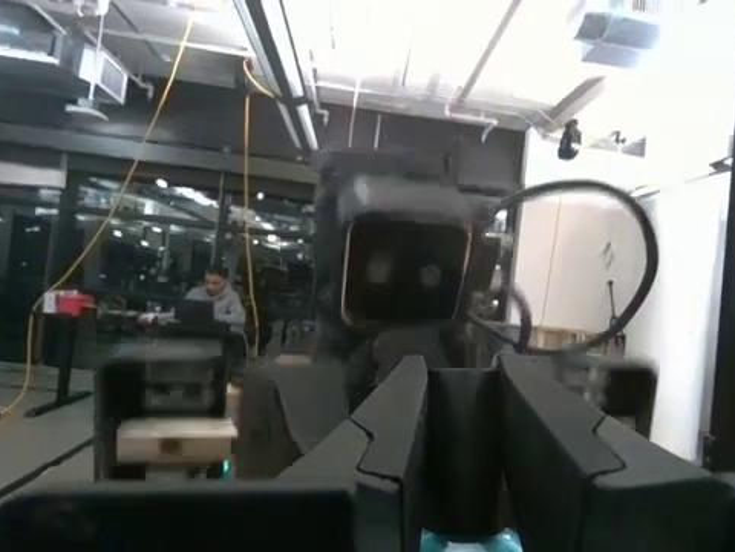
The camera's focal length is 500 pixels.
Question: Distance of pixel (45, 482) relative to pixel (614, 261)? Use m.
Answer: Approximately 4.72 meters.

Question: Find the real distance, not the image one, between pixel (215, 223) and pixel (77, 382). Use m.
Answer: Approximately 1.85 meters.

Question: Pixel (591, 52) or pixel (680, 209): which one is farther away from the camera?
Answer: Pixel (680, 209).

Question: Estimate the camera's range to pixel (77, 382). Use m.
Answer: Approximately 4.64 meters.

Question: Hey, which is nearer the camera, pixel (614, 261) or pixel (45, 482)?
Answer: Pixel (45, 482).

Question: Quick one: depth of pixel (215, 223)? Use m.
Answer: Approximately 4.93 meters.

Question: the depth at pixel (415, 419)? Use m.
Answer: Approximately 0.07 meters.

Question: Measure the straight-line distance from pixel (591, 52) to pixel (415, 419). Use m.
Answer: Approximately 3.63 meters.

